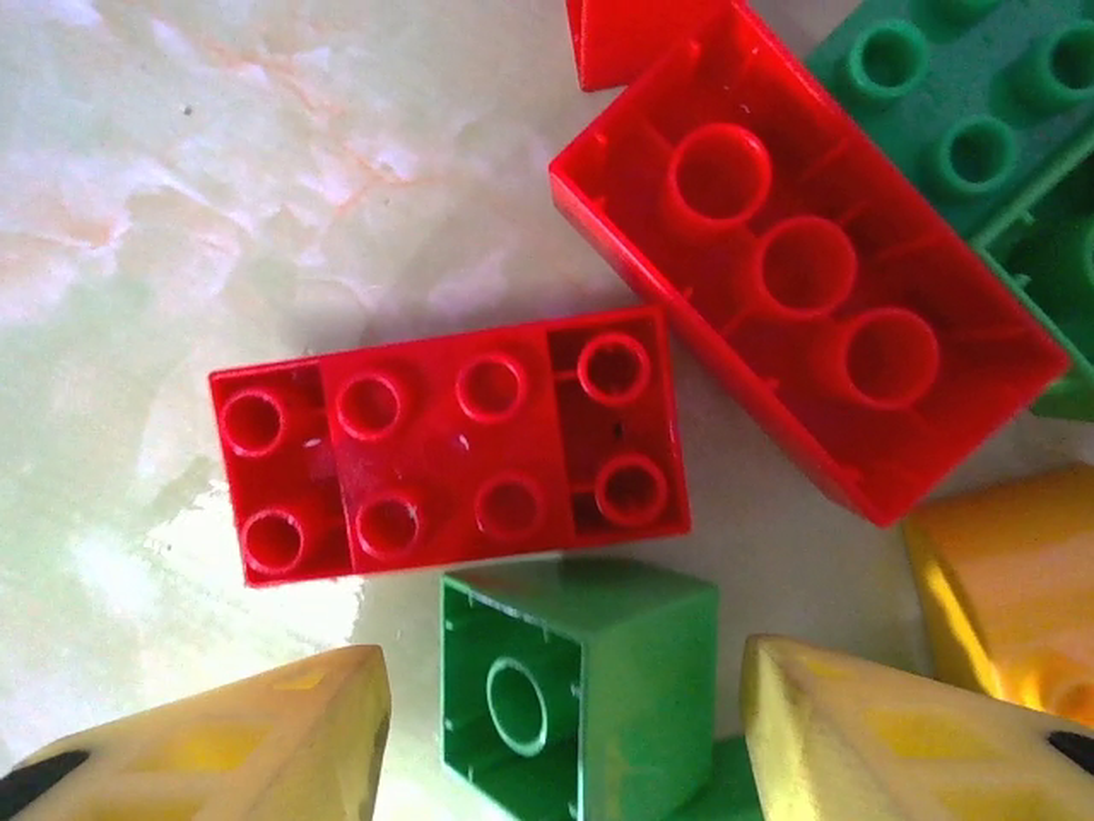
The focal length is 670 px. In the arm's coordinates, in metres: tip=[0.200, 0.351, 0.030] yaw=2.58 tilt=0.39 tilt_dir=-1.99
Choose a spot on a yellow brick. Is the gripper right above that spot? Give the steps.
Yellow brick: at (1009, 582)
Spot straight below the gripper: (564, 672)
Offset right in the picture ≈ 0.064 m
Offset up in the picture ≈ 0.012 m
Picture right, in the arm's axes = (cos(yaw), sin(yaw)) = (cos(2.58), sin(2.58)) = (-0.846, 0.533)
Picture up, in the arm's axes = (-sin(yaw), cos(yaw)) = (-0.533, -0.846)
Move = offset right × picture right + offset up × picture up = 0.064 × (-0.846, 0.533) + 0.012 × (-0.533, -0.846) = (-0.061, 0.024) m
Target = tip + move = (0.200, 0.351) + (-0.061, 0.024) = (0.139, 0.375) m
Length of the move = √((-0.061)² + 0.024²) = 0.066 m
Lined up (within 0.02 m)? 0.066 ≥ 0.02, so no
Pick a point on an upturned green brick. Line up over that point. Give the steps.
Upturned green brick: at (582, 625)
Spot straight below the gripper: (564, 672)
Offset right in the picture ≈ 0.004 m
Offset up in the picture ≈ 0.009 m
Picture right, in the arm's axes = (cos(yaw), sin(yaw)) = (cos(2.58), sin(2.58)) = (-0.846, 0.533)
Picture up, in the arm's axes = (-sin(yaw), cos(yaw)) = (-0.533, -0.846)
Move = offset right × picture right + offset up × picture up = 0.004 × (-0.846, 0.533) + 0.009 × (-0.533, -0.846) = (-0.008, -0.005) m
Target = tip + move = (0.200, 0.351) + (-0.008, -0.005) = (0.192, 0.346) m
Length of the move = √((-0.008)² + (-0.005)²) = 0.009 m
Lined up to begin with (within 0.02 m)? 0.009 < 0.02, so yes
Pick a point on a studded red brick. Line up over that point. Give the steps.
Studded red brick: at (453, 445)
Spot straight below the gripper: (564, 672)
Offset right in the picture ≈ -0.014 m
Offset up in the picture ≈ 0.033 m
Picture right, in the arm's axes = (cos(yaw), sin(yaw)) = (cos(2.58), sin(2.58)) = (-0.846, 0.533)
Picture up, in the arm's axes = (-sin(yaw), cos(yaw)) = (-0.533, -0.846)
Move = offset right × picture right + offset up × picture up = -0.014 × (-0.846, 0.533) + 0.033 × (-0.533, -0.846) = (-0.006, -0.035) m
Target = tip + move = (0.200, 0.351) + (-0.006, -0.035) = (0.194, 0.316) m
Length of the move = √((-0.006)² + (-0.035)²) = 0.036 m
Lined up to begin with (within 0.02 m)? 0.036 ≥ 0.02, so no
